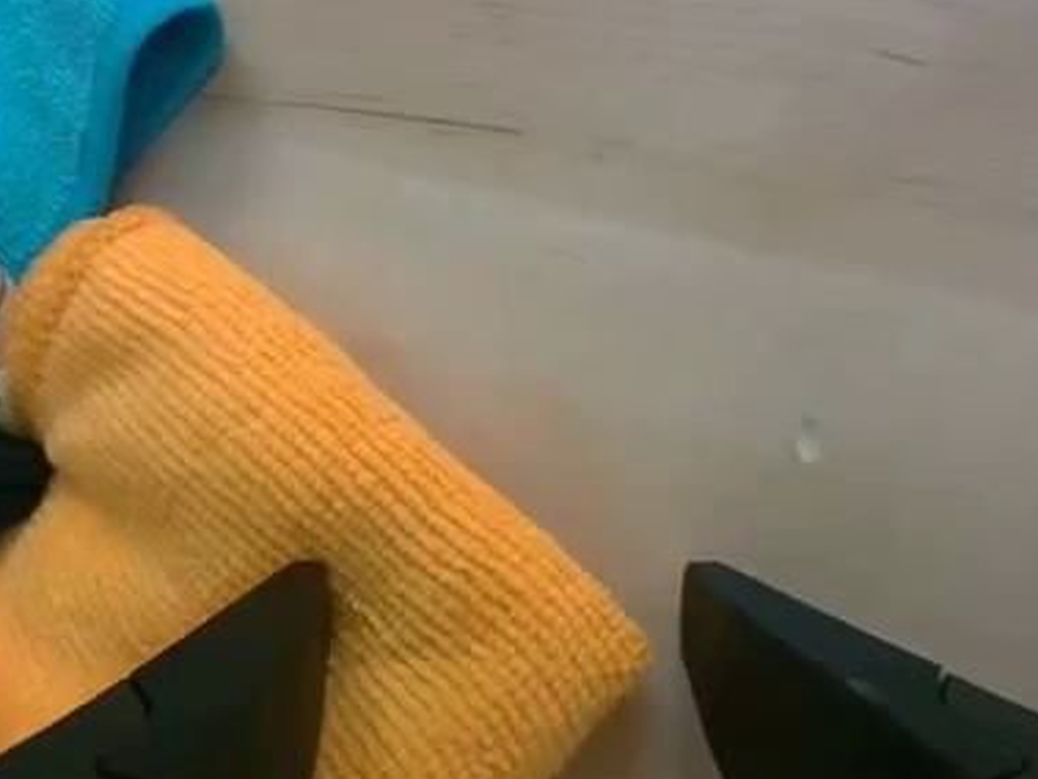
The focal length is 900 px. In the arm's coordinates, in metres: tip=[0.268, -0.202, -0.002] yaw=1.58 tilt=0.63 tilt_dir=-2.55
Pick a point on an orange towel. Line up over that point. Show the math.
Orange towel: pixel (243, 463)
Where the gripper would land: (531, 600)
Error right in the picture ≈ -0.031 m
Error up in the picture ≈ 0.016 m
Picture right, in the arm's axes = (cos(yaw), sin(yaw)) = (cos(1.58), sin(1.58)) = (-0.009, 1.000)
Picture up, in the arm's axes = (-sin(yaw), cos(yaw)) = (-1.000, -0.009)
Move = error right * picture right + error up * picture up = -0.031 * (-0.009, 1.000) + 0.016 * (-1.000, -0.009) = (-0.016, -0.031) m
New position = tip + move = (0.268, -0.202) + (-0.016, -0.031) = (0.252, -0.233) m
Length of the move = sqrt((-0.016)^2 + (-0.031)^2) = 0.035 m
Lined up before the move (within 0.02 m)? 0.035 >= 0.02, so no
